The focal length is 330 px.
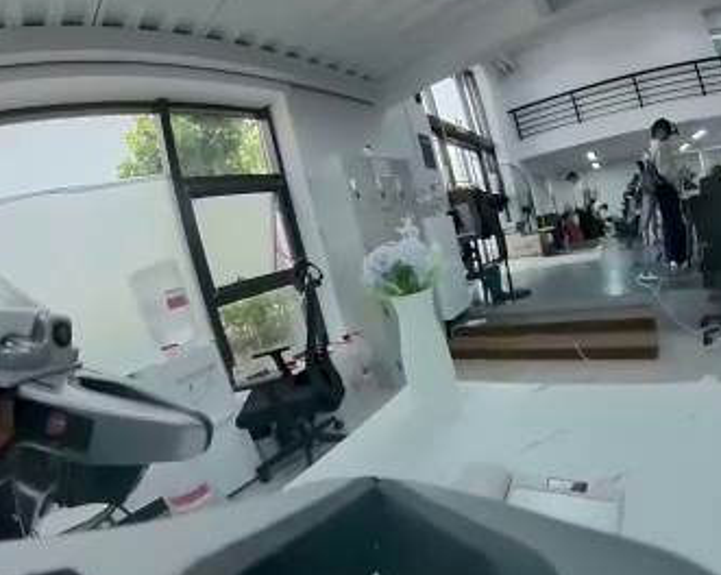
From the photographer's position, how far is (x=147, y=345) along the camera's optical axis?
6.574 ft

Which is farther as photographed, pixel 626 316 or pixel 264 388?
pixel 626 316

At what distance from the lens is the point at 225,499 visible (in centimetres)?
148.4

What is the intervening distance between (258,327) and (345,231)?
1.05 meters

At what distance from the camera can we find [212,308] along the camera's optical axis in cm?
228.5

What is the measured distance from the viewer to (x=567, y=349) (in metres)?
2.18

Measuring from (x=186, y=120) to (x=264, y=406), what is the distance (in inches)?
86.99

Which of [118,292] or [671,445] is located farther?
[118,292]

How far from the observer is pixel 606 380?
172.8 cm

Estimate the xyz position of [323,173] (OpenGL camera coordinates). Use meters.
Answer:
(-0.295, 0.901, -2.553)

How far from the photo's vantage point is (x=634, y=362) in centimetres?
177.7

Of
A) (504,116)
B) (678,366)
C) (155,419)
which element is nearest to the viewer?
(155,419)

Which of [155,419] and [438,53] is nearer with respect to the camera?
[155,419]

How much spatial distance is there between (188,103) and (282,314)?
187.3 cm

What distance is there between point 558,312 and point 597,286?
2.756 ft

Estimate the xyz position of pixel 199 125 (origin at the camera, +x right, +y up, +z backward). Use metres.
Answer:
(-1.276, 1.300, -2.396)

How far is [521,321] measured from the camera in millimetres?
2679

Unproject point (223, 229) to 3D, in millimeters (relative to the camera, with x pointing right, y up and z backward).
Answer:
(-1080, 466, -2522)

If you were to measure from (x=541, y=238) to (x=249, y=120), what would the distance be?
4298 millimetres

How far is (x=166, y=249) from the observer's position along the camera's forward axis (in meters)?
2.16

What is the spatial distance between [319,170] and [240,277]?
105.4 cm

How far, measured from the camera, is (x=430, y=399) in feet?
1.88

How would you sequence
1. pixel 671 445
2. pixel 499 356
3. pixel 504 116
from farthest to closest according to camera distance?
pixel 504 116 → pixel 499 356 → pixel 671 445
